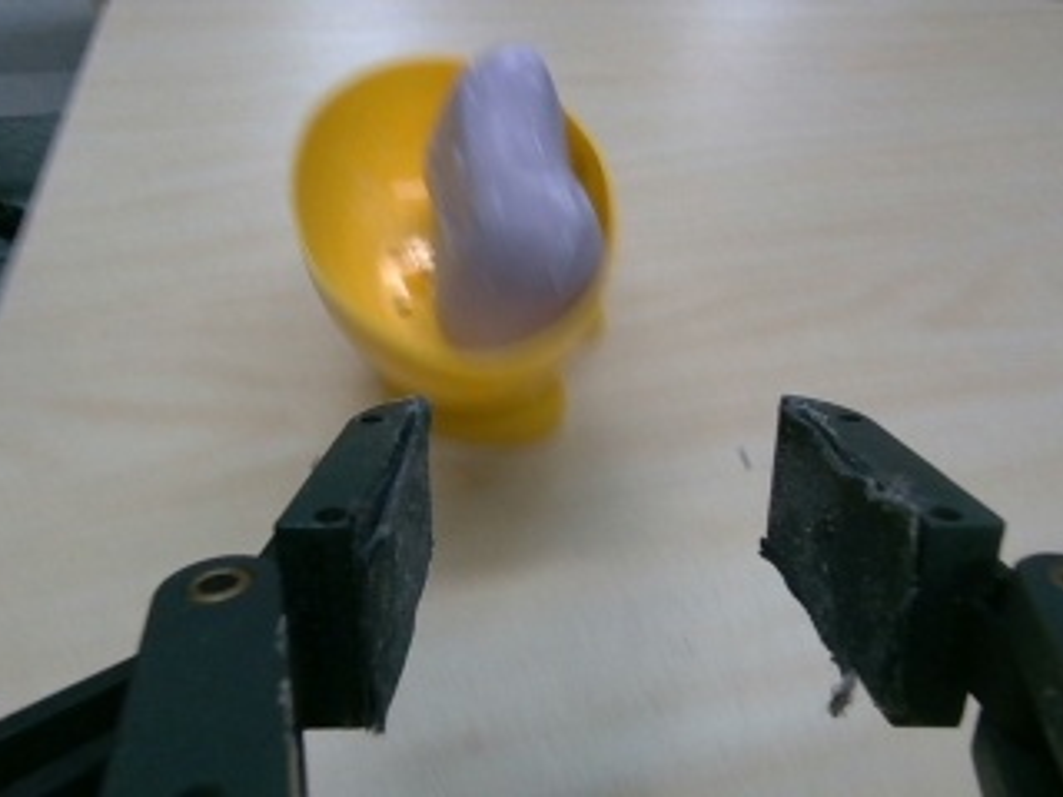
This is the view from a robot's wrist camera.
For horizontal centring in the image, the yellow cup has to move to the right.
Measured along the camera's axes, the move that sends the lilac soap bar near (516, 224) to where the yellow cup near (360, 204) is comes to 0.046 metres to the left, 0.019 metres up and 0.053 metres forward.
